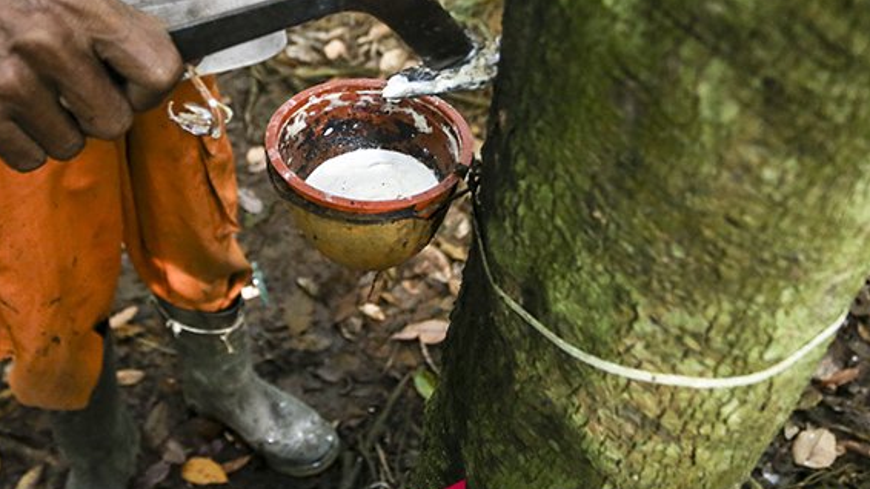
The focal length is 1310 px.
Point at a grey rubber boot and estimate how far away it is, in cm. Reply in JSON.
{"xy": [246, 391], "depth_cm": 153.2}
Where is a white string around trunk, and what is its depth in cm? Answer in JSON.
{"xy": [630, 369], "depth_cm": 84.6}
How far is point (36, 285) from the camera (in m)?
1.23
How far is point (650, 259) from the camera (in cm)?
78.9
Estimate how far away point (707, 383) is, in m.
0.84
